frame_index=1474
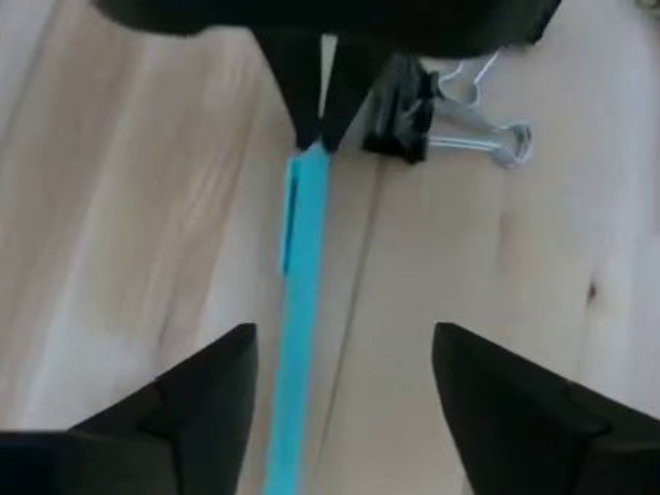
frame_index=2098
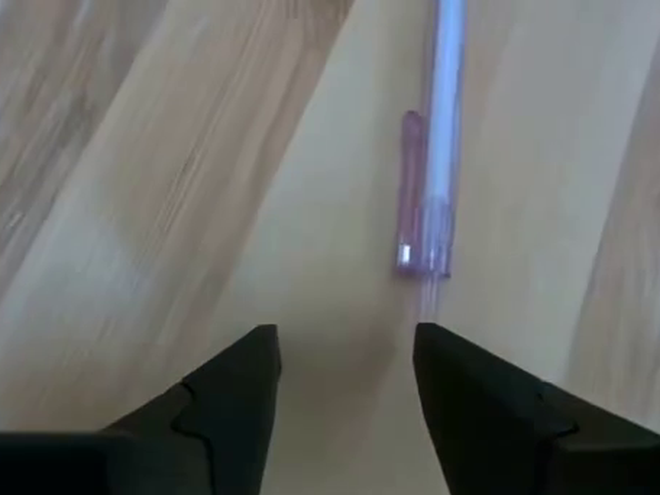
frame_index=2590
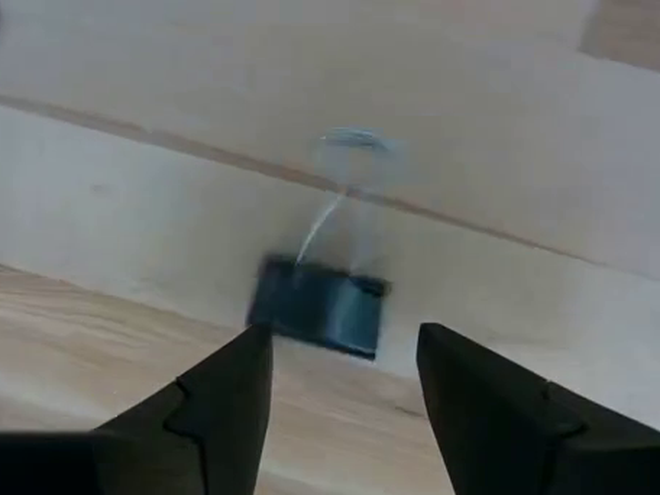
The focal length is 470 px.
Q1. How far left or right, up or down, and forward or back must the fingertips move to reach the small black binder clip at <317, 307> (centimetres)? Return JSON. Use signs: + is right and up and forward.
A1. {"right_cm": -0.7, "up_cm": 0.5, "forward_cm": 1.1}

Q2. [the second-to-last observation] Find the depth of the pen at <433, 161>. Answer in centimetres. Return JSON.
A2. {"answer_cm": 12.3}

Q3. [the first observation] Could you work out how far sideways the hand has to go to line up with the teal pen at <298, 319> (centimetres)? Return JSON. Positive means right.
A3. {"right_cm": -1.2}

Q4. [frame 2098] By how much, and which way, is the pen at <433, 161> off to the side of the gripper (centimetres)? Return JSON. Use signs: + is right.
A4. {"right_cm": 2.3}

